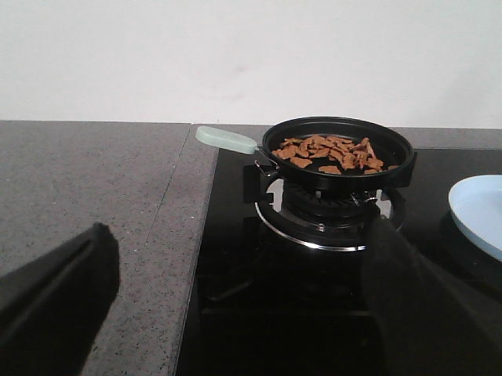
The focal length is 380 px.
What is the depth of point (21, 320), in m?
0.07
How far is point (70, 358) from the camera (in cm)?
8.0
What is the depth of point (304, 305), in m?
0.34
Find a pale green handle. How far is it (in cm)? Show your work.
Location: (212, 136)
Edge pixels: (196, 132), (257, 147)
Span in the image = sqrt((257 - 196)^2 + (147 - 132)^2) = 63 px
Real span ≈ 6.5 cm
Distance = focal length * real span / span in the image = 380 * 6.5 / 63 = 39.2 cm
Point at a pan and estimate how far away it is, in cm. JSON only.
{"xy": [393, 148], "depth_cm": 45.1}
